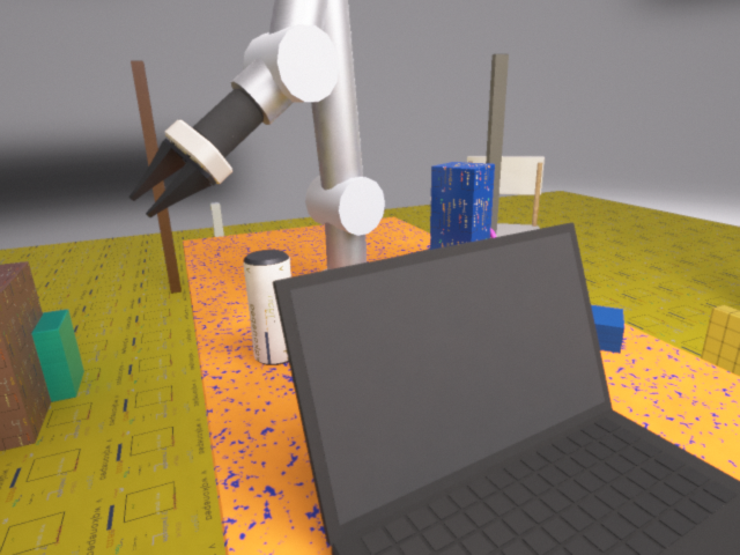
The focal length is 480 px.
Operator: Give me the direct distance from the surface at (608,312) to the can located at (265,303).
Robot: My estimate is 43.6 cm.
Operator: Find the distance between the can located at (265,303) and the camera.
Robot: Around 55.2 cm.
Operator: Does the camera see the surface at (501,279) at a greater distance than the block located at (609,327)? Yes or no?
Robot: no
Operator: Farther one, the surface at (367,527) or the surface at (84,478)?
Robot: The surface at (84,478), I'd say.
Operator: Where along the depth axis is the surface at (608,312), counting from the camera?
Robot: 62.3 cm, roughly.
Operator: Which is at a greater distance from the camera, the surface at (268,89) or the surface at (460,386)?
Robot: The surface at (268,89) is deeper.
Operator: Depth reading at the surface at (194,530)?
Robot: The camera is 137.9 cm from the surface at (194,530).
